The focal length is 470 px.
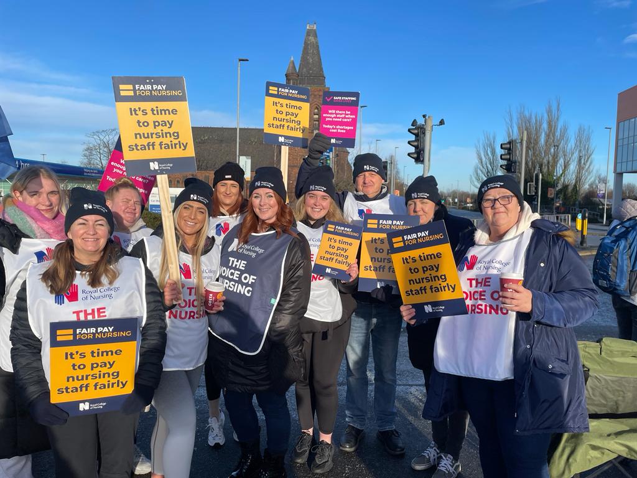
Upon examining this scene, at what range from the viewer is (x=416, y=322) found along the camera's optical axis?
10.4ft

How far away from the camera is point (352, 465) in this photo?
373cm

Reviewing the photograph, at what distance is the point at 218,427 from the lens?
4.03m

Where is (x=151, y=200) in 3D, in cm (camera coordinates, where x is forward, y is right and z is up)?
(2147, -755, 176)

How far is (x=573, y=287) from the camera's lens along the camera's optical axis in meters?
2.56

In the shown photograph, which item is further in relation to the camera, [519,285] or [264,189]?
[264,189]

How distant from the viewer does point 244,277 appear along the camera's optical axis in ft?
10.7

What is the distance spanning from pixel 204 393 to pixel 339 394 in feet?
4.73

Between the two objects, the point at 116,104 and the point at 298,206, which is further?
the point at 298,206

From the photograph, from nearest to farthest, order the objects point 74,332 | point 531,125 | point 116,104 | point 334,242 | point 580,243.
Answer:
point 74,332 < point 116,104 < point 334,242 < point 580,243 < point 531,125

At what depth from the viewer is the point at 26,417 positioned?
2875mm

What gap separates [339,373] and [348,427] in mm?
1754

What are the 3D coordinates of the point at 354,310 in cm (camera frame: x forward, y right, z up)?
(395, 30, -60)

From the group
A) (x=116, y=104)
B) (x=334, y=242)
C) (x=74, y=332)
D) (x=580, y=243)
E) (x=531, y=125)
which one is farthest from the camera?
(x=531, y=125)

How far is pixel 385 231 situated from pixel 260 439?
7.00 ft

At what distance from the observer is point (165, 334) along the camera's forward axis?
8.89ft

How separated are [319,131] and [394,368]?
2.74 metres

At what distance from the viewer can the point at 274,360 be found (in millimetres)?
3242

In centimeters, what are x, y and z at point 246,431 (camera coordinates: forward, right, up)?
(344, -52, -139)

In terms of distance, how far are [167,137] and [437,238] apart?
1.84 meters

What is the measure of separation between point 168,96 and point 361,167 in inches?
69.8

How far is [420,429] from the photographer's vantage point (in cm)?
430

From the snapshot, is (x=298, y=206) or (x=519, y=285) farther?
(x=298, y=206)
